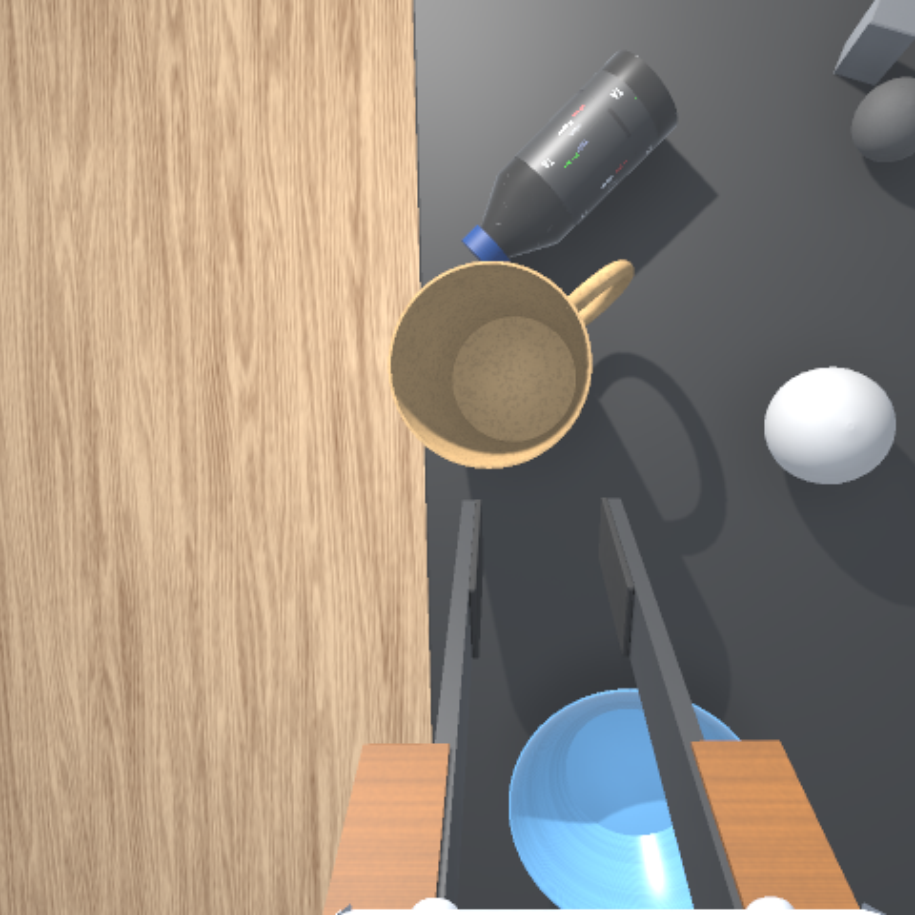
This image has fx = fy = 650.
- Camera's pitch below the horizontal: 78 degrees
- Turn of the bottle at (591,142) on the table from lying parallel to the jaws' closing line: 42 degrees
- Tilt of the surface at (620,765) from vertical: 90 degrees
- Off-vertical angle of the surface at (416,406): 3 degrees
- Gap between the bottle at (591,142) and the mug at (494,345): 1.8 centimeters
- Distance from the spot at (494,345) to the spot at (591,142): 13.2 centimeters
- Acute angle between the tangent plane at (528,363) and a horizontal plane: 0 degrees
